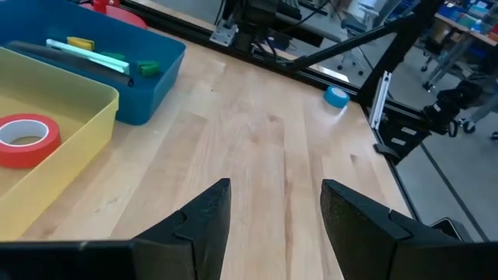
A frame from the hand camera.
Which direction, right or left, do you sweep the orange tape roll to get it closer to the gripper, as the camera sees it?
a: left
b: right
b
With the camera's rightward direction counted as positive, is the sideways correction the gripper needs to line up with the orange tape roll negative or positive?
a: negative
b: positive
a
